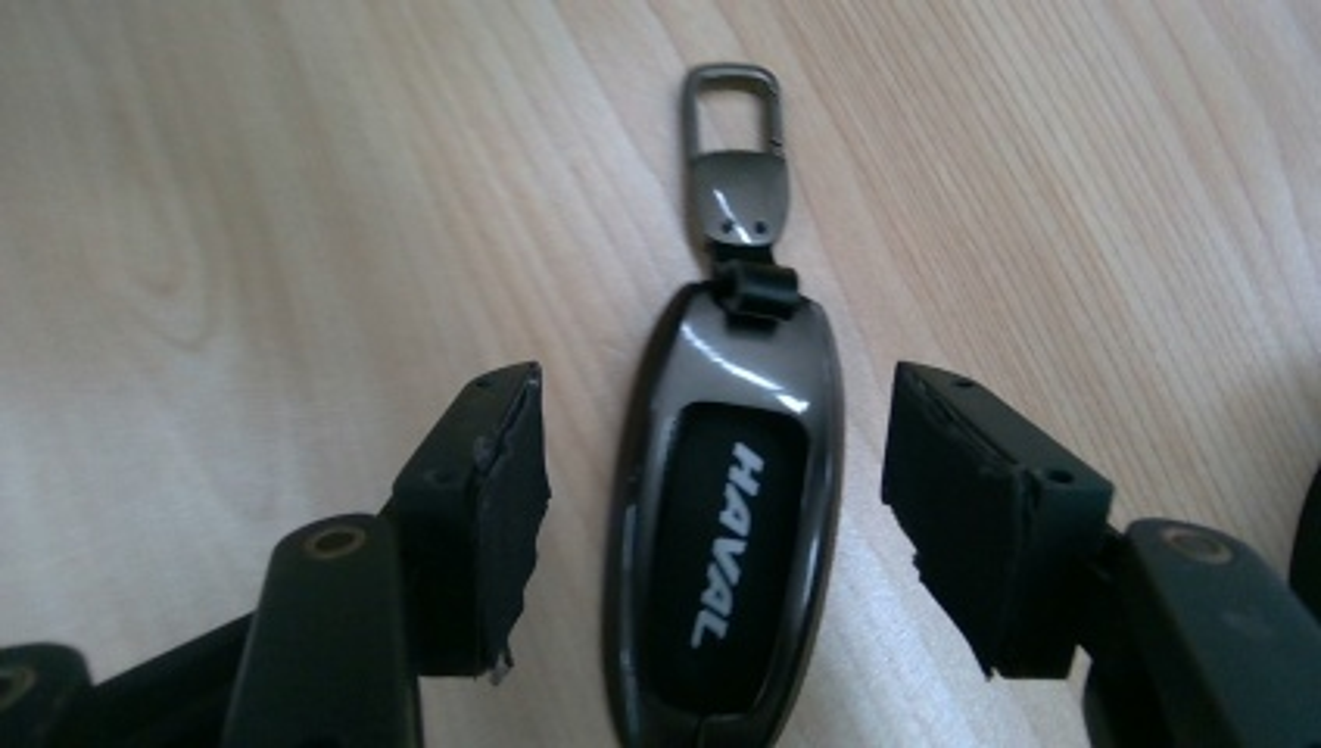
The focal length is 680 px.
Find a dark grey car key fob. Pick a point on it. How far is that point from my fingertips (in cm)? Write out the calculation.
Where the fingertips would meet: pixel (713, 413), depth ≈ 11.2 cm
Dark grey car key fob: pixel (727, 490), depth ≈ 12.1 cm
Forward = object depth - fingertip depth = 12.1 - 11.2 = 0.9 cm
Right of the fingertips ≈ 0.3 cm
Down from the fingertips ≈ 1.4 cm
Total distance = √(forward² + right² + down²) = √(0.9² + 0.3² + 1.4²) = 1.7 cm
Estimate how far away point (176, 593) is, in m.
0.128
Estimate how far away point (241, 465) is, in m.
0.133
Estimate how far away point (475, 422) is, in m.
0.081
